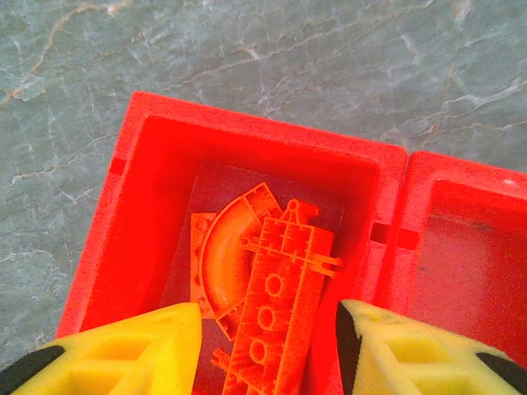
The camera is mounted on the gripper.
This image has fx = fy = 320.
- How far into the scene is the orange lego at pixel (x=291, y=262), counting from the camera?
- about 15.5 centimetres
- Before grasping the orange lego at pixel (x=291, y=262), does the gripper need to go left? Write 1 for yes and 0 for no.
- 0
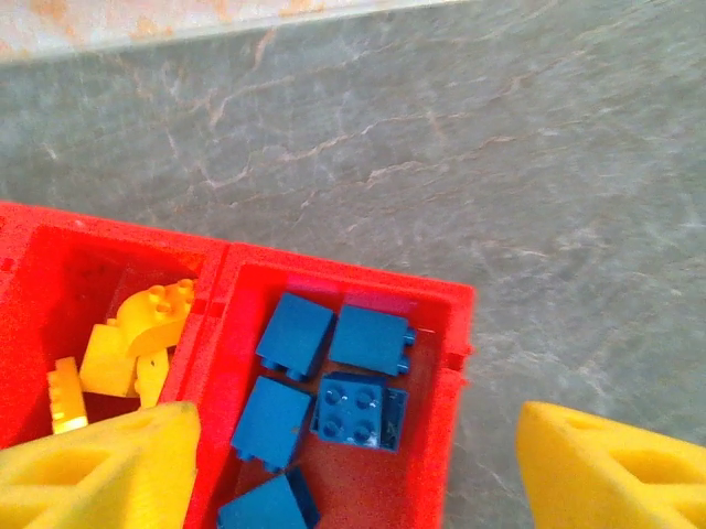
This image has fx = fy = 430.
- How far into the scene is the red tray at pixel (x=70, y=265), counting from the camera?
- about 25.3 centimetres
- Before grasping the red tray, does the gripper need to go left? Write 1 for yes and 0 for no.
- 1
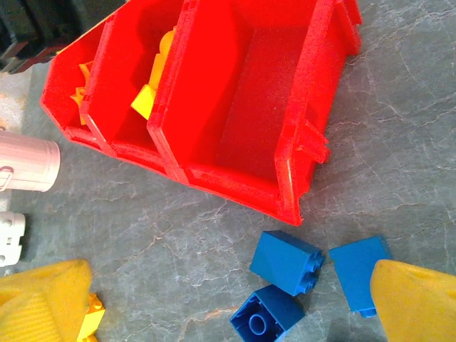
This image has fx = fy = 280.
- How far into the scene is the blue lego at pixel (x=286, y=260), counting from the camera?
- about 19.6 centimetres
- Before grasping the blue brick at pixel (x=355, y=259), does the gripper need to go left? Write 1 for yes and 0 for no.
- 0
